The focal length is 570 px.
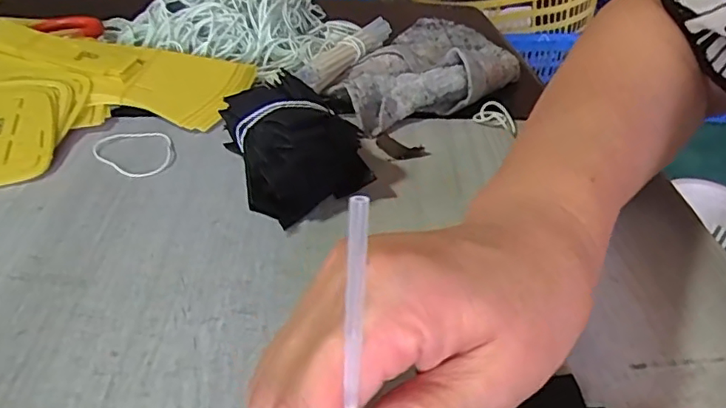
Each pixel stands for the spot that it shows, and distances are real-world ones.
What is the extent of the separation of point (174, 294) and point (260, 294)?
0.135ft

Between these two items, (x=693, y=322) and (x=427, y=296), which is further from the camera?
(x=693, y=322)

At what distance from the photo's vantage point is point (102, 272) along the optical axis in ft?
0.918

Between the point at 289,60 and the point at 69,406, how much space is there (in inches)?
12.49

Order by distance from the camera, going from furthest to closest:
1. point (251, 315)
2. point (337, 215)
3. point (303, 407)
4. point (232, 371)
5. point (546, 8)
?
1. point (546, 8)
2. point (337, 215)
3. point (251, 315)
4. point (232, 371)
5. point (303, 407)

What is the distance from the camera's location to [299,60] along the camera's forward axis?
462 mm

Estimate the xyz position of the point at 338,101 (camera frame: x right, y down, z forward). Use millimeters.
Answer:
(-18, -75, 418)

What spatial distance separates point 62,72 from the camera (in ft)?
1.316

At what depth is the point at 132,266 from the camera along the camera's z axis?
283mm

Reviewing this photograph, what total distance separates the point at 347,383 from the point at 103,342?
0.152 m

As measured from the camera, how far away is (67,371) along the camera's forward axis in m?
0.236

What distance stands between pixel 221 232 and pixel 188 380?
9.3 centimetres

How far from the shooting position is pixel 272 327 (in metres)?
0.256

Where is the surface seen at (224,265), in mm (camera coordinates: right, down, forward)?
(-69, 31, 285)

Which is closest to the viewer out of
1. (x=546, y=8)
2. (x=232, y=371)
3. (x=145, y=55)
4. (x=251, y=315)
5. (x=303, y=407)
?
(x=303, y=407)

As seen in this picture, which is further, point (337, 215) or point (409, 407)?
point (337, 215)

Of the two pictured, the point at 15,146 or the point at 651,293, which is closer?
the point at 651,293

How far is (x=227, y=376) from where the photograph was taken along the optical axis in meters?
0.235

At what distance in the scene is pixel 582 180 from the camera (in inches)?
8.56

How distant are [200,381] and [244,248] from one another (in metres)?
0.081

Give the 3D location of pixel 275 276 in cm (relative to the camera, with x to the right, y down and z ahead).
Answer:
(-4.3, 3.5, 28.0)

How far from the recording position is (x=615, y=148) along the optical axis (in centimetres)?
23.8

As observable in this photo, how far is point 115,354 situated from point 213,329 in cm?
4.1
